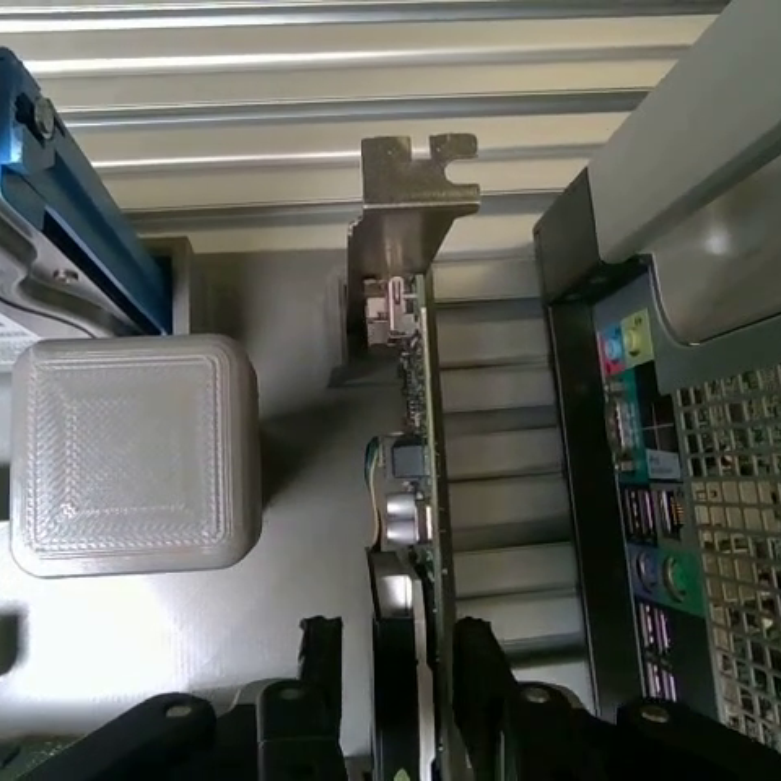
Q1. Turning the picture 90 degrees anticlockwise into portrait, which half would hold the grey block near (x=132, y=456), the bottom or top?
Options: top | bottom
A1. bottom

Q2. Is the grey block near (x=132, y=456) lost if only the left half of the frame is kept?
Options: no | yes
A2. no

